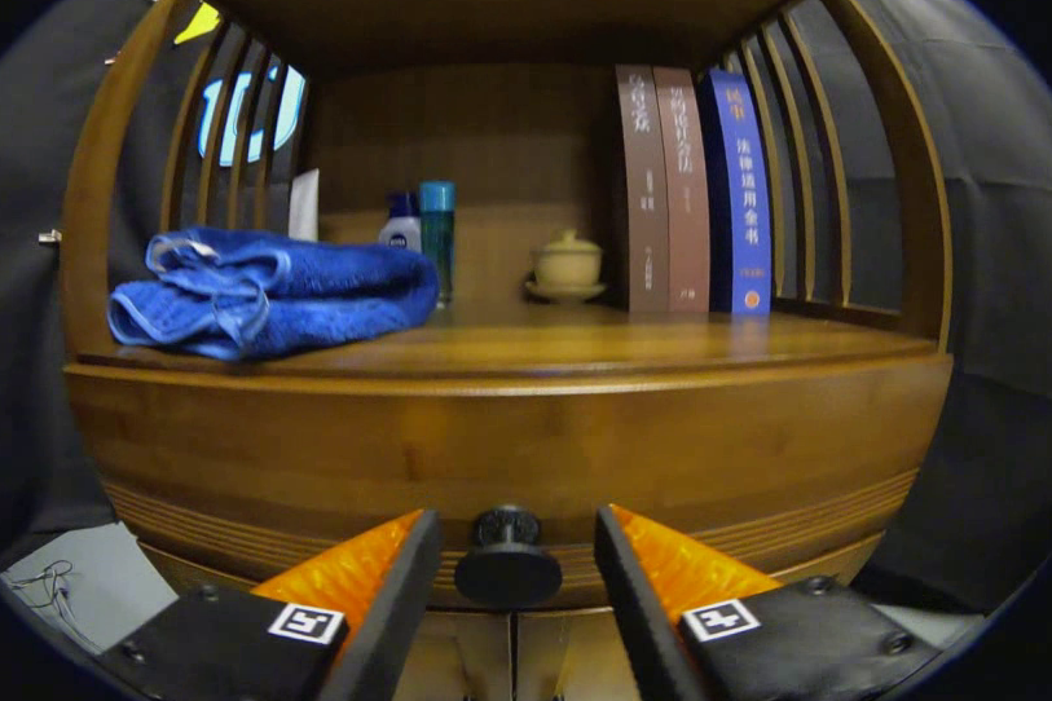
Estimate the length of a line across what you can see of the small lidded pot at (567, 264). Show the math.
Real span ~ 6.7 cm
Opposite edges: (533, 266), (601, 266)
Span in the image = 601 - 533 = 68 px
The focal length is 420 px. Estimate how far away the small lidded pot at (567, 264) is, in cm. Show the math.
Depth = focal length * real span / span in the image = 420 * 6.7 / 68 = 41.4 cm
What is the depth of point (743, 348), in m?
0.188
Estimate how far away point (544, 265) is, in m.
0.412
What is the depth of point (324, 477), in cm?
15.7
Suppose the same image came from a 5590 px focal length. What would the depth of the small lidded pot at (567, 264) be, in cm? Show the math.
Depth = focal length * real span / span in the image = 5590 * 6.7 / 68 = 550.8 cm
